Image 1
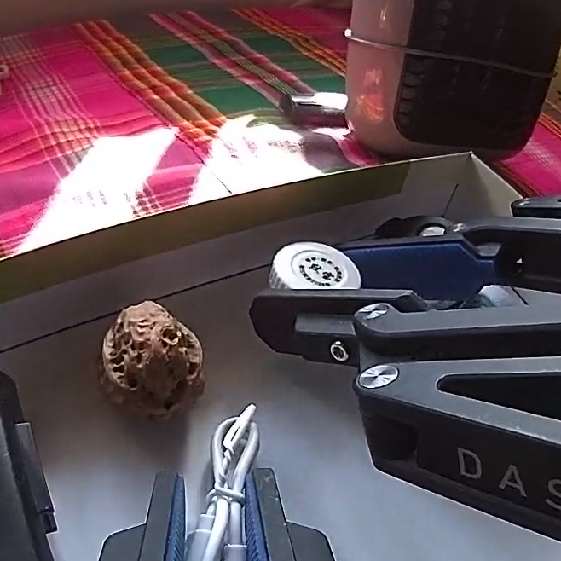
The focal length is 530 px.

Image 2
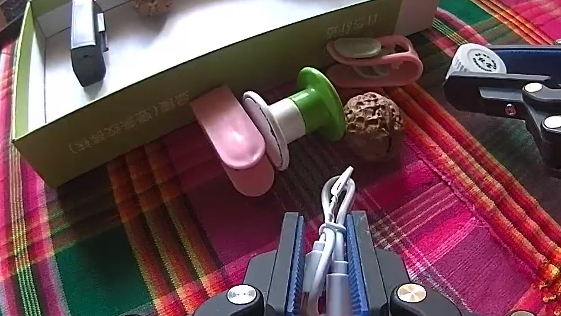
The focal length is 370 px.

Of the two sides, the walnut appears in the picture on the right.
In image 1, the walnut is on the left.
